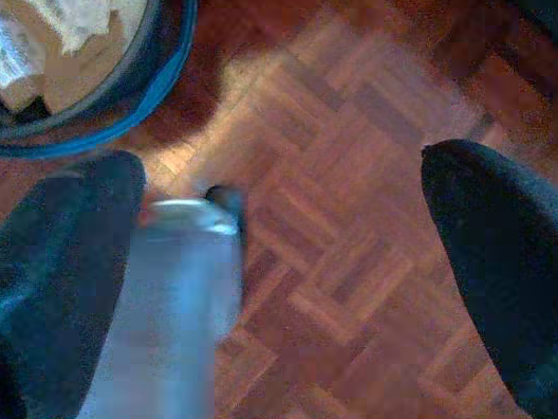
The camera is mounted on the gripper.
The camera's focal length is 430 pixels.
Question: If I'm looking through this camera, how far away is the bin at <141, 59>? A rough figure will do.
Answer: 377 mm

Question: Between pixel <91, 307> and the bin at <141, 59>, what's the distance? A rough figure will do.
Answer: 351 mm

Question: Quick one: depth of pixel <132, 77>? A rough figure will do.
Answer: 388 mm

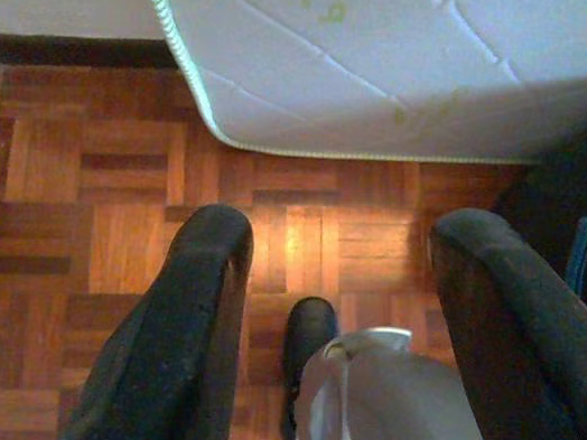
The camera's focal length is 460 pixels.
Question: If I'm looking through this camera, how far away is the parquet floor at <117, 218>? A rough figure will do.
Answer: 655 mm

Question: Between pixel <290, 158> and the parquet floor at <117, 218>, what's the distance? A rough figure will do.
Answer: 263 mm

Question: Quick one: depth of pixel <475, 92>? A rough figure will do.
Answer: 423 mm

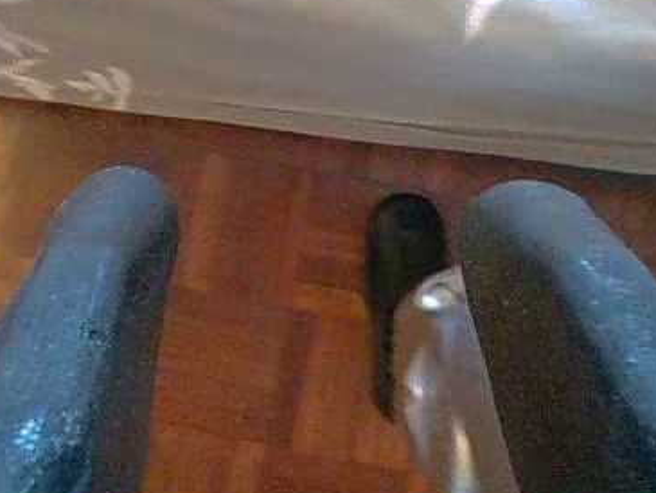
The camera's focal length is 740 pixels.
Question: If I'm looking through this camera, how far away is pixel <358, 348>? A rough figure will do.
Answer: 682 mm

Question: Between pixel <295, 328> and pixel <611, 267>, what's the distance? A rough figure will do.
Answer: 606 mm

Question: Quick one: depth of pixel <611, 267>? A rough figure will do.
Answer: 77 mm

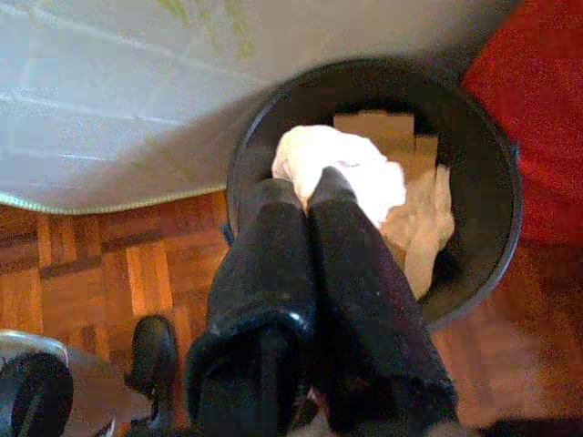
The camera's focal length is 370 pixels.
Question: If I'm looking through this camera, how far away is the black round bin at <502, 238>? A rough figure will do.
Answer: 353 mm

Question: Between the black round bin at <502, 238> and pixel <197, 157>, what's the distance? A rough figure will do.
Answer: 399 mm

Question: Quick one: depth of pixel <25, 219>? A rough figure will do.
Answer: 729 mm

